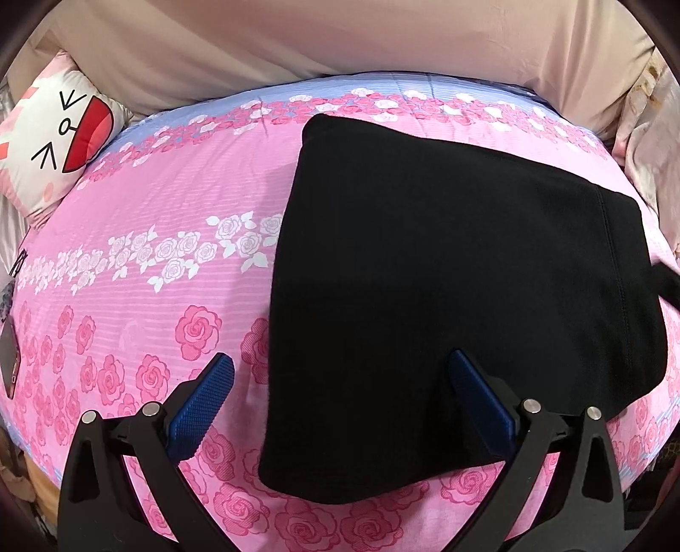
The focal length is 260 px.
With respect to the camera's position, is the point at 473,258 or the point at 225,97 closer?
the point at 473,258

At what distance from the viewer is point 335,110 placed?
319mm

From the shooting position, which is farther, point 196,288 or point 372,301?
point 196,288

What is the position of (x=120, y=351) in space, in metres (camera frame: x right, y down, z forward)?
(-0.167, 0.058, 0.143)

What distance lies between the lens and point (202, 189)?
9.21 inches

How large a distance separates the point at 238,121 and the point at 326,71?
208mm

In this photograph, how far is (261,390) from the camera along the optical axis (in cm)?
13.3

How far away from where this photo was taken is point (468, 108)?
327 millimetres

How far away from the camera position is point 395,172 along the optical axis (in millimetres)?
147

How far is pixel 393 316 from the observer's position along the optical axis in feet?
0.368

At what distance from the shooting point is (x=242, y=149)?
0.271 metres

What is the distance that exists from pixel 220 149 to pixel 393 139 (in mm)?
231

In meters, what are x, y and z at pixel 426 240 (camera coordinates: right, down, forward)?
(0.044, -0.018, 0.127)

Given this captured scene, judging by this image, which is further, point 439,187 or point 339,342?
point 439,187

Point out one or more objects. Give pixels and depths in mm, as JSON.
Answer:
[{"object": "bed", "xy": [170, 263], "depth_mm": 185}, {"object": "pants", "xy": [459, 272], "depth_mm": 119}]

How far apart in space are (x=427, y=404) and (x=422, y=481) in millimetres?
52

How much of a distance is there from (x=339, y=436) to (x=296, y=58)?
0.524 metres

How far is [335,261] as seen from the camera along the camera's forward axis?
12.6cm
